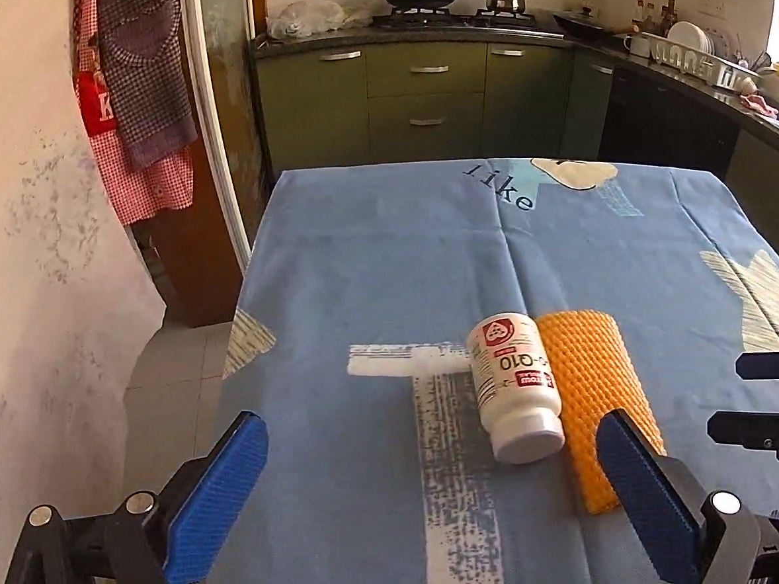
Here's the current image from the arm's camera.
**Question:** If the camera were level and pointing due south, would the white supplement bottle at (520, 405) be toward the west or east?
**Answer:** west

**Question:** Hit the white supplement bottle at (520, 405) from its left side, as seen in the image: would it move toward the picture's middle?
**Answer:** no

